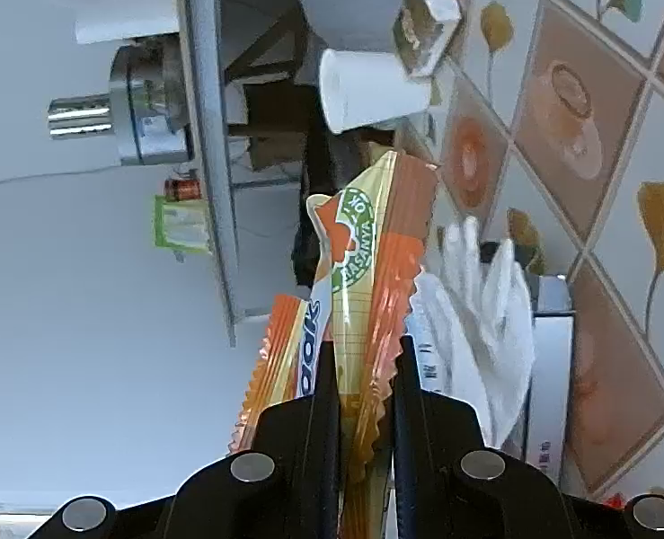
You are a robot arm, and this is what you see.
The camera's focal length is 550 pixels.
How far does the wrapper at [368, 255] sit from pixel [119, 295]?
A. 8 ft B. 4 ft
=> A
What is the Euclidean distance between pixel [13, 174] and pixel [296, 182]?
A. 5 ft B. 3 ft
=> A
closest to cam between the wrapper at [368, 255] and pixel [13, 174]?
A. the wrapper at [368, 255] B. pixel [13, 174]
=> A
